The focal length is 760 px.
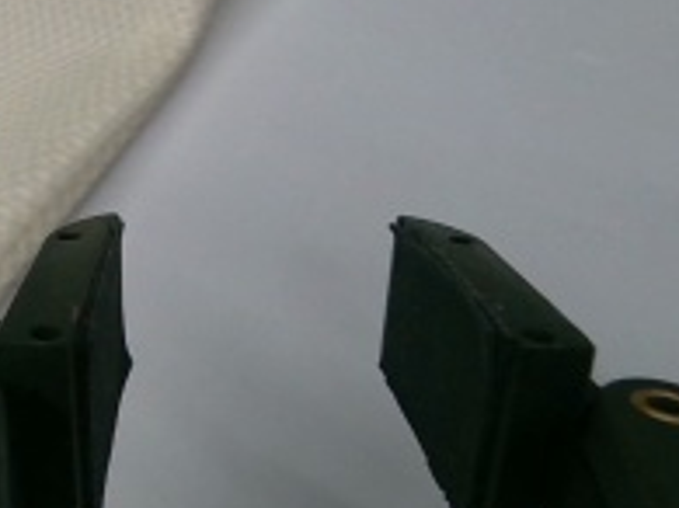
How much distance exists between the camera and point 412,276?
102mm

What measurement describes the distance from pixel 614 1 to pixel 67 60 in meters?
0.141

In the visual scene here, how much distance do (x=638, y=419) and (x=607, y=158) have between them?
11.5 centimetres

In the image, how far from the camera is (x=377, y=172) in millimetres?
179

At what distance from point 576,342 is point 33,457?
0.055 m

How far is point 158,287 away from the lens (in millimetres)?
162

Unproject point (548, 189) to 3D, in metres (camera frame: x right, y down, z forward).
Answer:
(0.044, -0.014, 0.176)

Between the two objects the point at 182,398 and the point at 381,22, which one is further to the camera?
the point at 381,22

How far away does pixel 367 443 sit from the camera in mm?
144

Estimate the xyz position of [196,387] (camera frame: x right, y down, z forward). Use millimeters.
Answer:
(-29, 27, 150)

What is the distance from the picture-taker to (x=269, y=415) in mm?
147

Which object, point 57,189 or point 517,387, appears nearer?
point 517,387

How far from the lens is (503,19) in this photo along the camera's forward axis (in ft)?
0.673

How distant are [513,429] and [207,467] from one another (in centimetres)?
7.7

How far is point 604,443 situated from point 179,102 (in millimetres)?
145

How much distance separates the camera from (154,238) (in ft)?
0.555

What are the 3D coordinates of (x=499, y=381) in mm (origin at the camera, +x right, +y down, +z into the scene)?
(16, 13, 81)

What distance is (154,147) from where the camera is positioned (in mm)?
183

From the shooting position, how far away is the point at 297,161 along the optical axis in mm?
181

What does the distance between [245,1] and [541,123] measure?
0.087 metres

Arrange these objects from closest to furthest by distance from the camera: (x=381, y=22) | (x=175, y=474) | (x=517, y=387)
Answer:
(x=517, y=387)
(x=175, y=474)
(x=381, y=22)

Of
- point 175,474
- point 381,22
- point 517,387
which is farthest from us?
point 381,22

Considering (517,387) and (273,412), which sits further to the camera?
(273,412)
